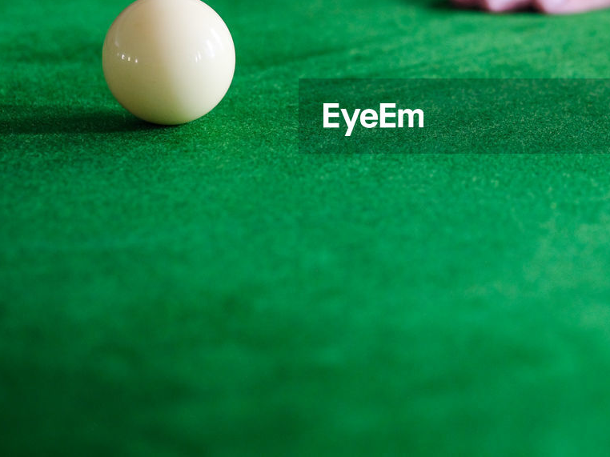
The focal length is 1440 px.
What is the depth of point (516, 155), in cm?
56.5
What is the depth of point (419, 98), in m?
0.612
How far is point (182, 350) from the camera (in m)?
0.467
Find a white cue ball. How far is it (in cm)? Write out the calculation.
Location: (169, 58)
Edge pixels: (111, 23), (224, 94)
Size in pixels = sqrt((224 - 111)^2 + (94 - 23)^2) = 133 px
Real size: about 5.3 cm
Distance = focal length * real size / size in pixels = 1440 * 5.3 / 133 = 57.4 cm
